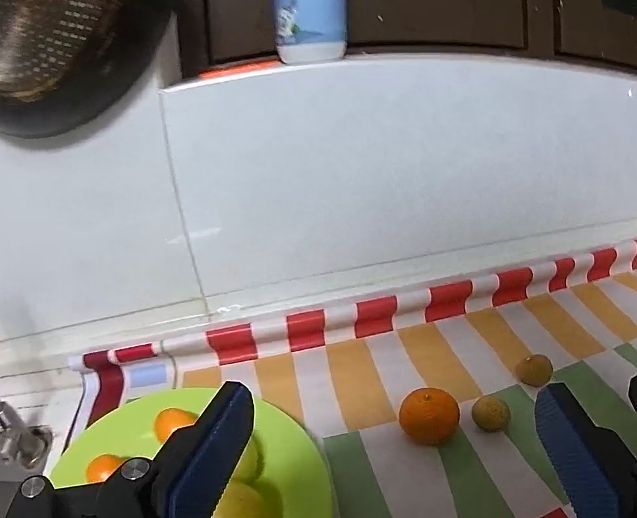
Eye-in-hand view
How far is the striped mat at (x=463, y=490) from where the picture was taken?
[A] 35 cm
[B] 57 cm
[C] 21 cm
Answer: [C]
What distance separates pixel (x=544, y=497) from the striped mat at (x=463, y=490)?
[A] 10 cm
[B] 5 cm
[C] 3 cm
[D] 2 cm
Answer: [B]
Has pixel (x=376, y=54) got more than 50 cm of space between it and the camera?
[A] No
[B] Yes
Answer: [A]
